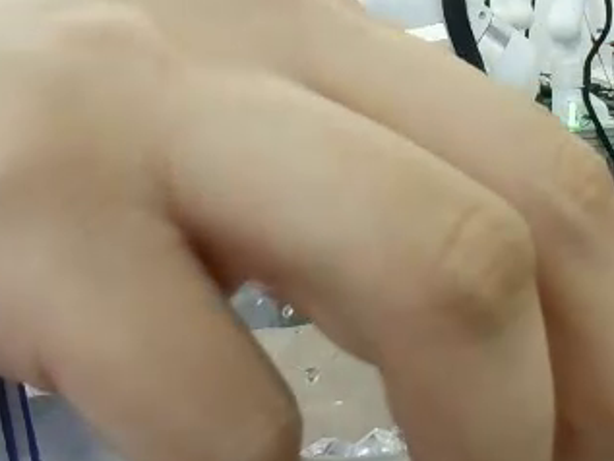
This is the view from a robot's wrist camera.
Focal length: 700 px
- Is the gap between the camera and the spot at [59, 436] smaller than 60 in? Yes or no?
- no
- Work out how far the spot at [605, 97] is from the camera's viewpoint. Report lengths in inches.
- ~96.1 in
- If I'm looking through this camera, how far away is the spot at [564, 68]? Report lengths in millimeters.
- ~2173 mm
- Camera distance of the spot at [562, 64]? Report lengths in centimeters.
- ~217.4 cm
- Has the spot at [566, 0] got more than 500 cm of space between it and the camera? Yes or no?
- no
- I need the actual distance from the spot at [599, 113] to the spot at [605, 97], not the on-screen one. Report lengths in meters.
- ~0.311 m
